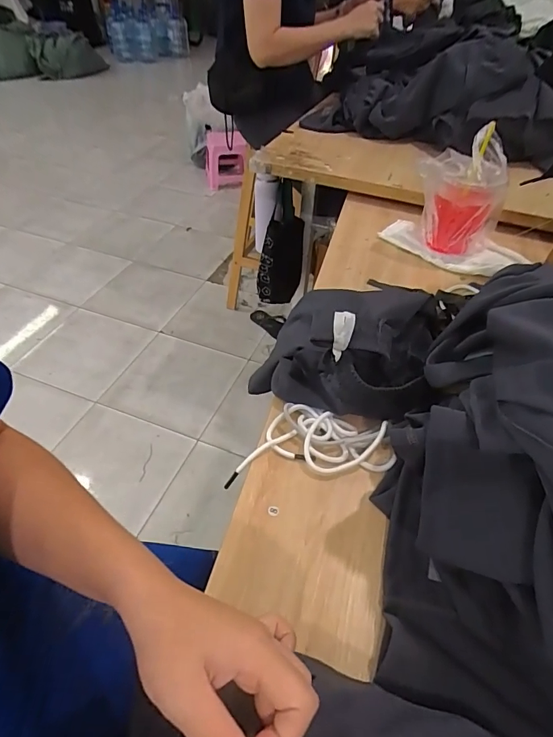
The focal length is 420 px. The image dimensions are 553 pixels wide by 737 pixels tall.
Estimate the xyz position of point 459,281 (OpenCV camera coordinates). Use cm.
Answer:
(30.9, -14.6, 71.2)

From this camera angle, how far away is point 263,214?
1.244m

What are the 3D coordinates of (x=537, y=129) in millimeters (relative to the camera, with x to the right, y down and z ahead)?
(561, -513, 906)

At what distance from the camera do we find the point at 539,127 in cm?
90.4

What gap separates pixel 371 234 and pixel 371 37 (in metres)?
0.654

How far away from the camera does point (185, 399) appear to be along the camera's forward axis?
151.3cm

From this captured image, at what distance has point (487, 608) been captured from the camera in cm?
34.9

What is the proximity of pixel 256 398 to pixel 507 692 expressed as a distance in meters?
1.148

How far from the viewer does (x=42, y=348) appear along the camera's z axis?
1686 mm

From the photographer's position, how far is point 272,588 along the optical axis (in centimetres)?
38.7

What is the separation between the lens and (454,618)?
1.207ft

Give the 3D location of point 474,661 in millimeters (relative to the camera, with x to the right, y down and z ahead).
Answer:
(160, 236, 341)

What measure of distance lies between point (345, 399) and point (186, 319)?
1.471 metres

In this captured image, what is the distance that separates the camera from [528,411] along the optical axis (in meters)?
0.292

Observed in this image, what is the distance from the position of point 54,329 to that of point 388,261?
148.2cm

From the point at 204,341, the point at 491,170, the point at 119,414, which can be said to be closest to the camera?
the point at 491,170

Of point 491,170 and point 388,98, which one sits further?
point 388,98

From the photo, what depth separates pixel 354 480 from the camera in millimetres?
466

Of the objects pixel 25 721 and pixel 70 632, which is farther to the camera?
pixel 70 632

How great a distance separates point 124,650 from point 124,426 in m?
1.131

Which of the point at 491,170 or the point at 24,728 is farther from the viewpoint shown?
the point at 491,170

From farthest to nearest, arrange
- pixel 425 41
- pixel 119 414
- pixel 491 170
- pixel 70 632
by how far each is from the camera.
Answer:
pixel 119 414, pixel 425 41, pixel 491 170, pixel 70 632

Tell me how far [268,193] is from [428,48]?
552 millimetres
